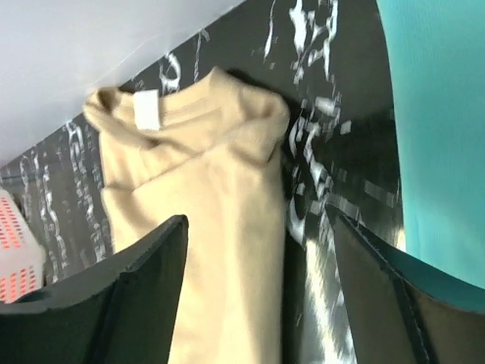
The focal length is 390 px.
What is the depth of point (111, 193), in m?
0.347
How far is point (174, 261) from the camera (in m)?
0.127
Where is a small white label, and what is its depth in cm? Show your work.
Position in the image: (148, 112)
Edge pixels: (145, 90), (147, 130)
Size in the image = sqrt((147 - 145)**2 + (130 - 90)**2) = 40 px
Real size ~ 3.2 cm
Distance from the camera = focal length * real size / size in the image = 390 * 3.2 / 40 = 31.2 cm
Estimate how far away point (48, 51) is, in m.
0.256
